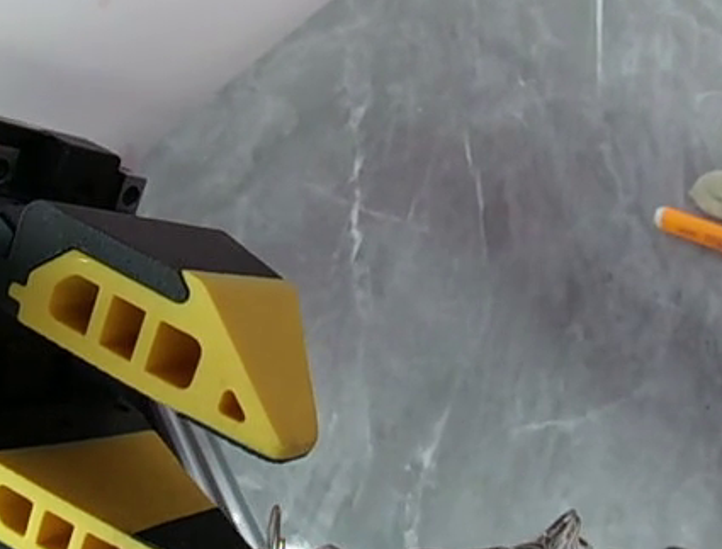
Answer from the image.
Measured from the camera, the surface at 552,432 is 420 mm away.
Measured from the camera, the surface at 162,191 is 687 mm away.
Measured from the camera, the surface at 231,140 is 684 mm away.
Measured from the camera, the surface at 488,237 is 509 mm away.
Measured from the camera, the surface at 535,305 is 468 mm away.
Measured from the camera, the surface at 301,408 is 136 mm away.
